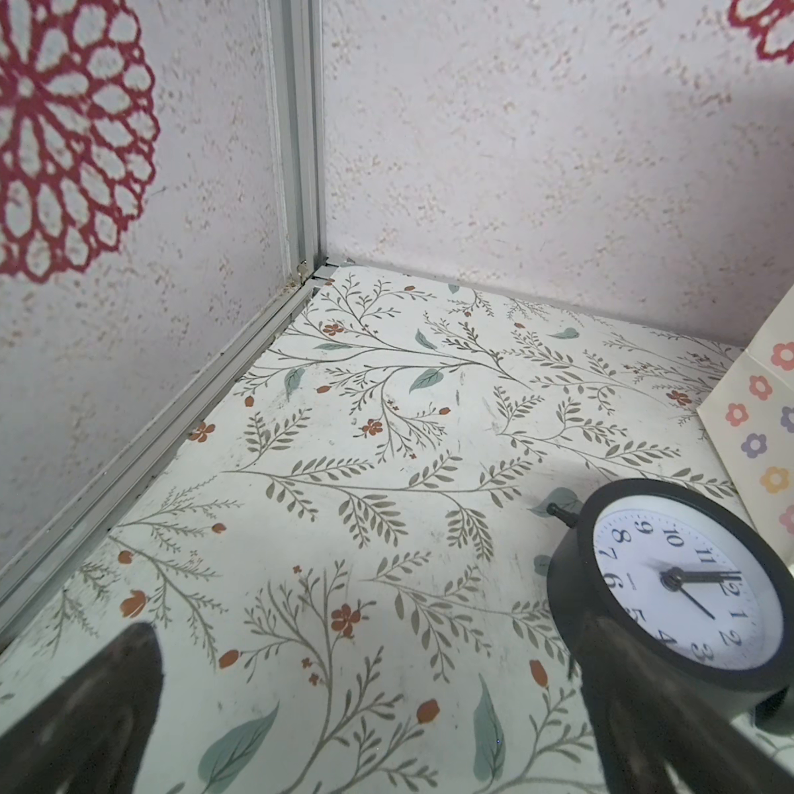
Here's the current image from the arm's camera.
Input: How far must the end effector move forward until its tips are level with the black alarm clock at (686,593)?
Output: 2.5 inches
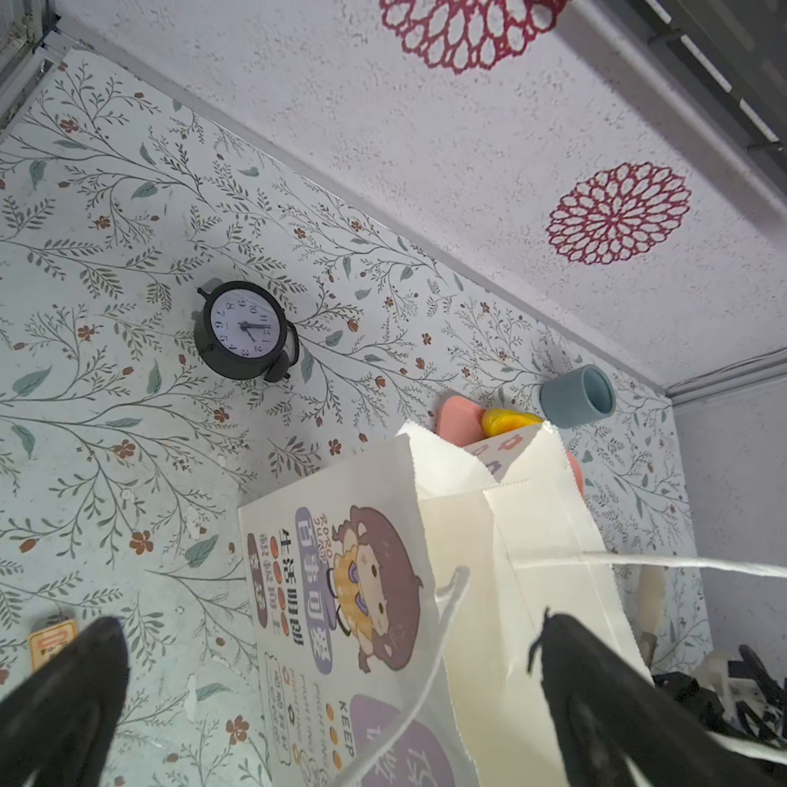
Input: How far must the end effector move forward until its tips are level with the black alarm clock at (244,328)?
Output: 14.0 inches
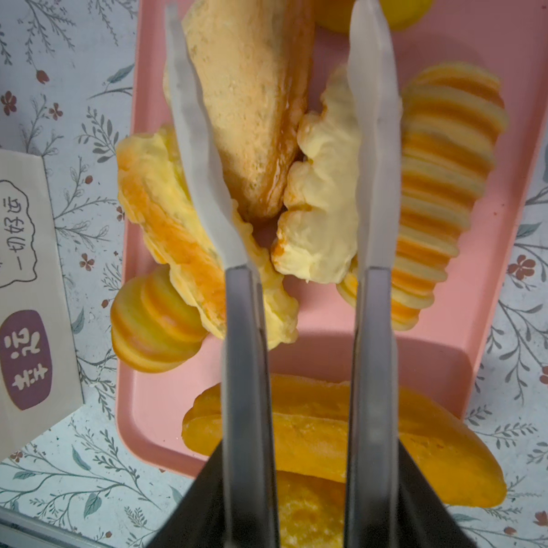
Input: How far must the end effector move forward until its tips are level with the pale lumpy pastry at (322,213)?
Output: 3.7 inches
